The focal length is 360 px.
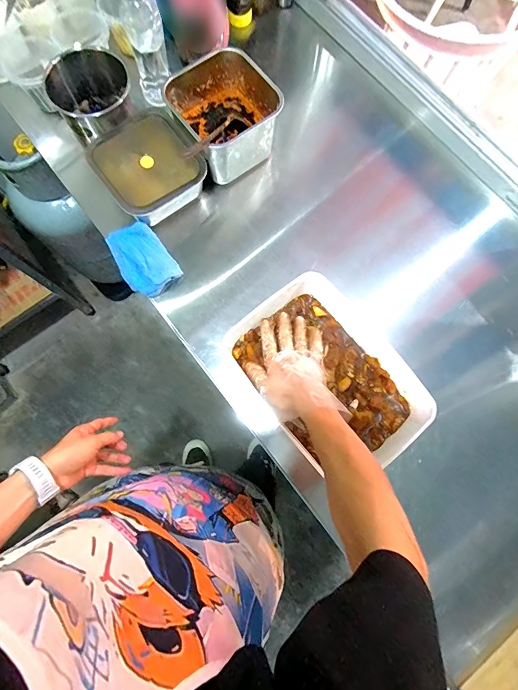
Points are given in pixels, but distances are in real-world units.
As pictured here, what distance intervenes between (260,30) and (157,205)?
594mm

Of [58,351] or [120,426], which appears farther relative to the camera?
[58,351]

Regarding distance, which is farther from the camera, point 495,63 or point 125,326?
point 125,326

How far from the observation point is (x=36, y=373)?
4.934ft

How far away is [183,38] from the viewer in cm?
73.7

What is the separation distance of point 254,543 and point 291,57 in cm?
119.1

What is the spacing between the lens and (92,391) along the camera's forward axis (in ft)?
4.967

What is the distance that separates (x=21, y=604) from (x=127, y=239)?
0.622 m

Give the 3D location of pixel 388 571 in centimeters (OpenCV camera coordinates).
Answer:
(11.3, 19.8, 31.7)

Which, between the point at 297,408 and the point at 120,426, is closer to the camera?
the point at 297,408

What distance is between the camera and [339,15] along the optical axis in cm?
87.1

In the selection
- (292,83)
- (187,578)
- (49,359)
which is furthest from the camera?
(49,359)

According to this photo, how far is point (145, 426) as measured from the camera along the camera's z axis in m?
1.373

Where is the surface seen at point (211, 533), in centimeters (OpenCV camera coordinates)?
(-5.7, 22.9, 44.1)

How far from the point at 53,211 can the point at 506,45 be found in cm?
139.4

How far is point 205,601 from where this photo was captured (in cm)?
33.6

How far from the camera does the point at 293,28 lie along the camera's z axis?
36.74 inches

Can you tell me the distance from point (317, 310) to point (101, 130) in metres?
0.527

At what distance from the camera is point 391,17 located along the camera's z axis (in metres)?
1.084

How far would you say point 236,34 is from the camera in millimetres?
841

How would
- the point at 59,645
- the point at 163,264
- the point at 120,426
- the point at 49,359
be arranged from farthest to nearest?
the point at 49,359 > the point at 120,426 > the point at 163,264 > the point at 59,645

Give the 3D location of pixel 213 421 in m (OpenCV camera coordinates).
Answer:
(-0.174, 0.297, 1.400)

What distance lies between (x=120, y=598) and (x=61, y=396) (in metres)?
1.420
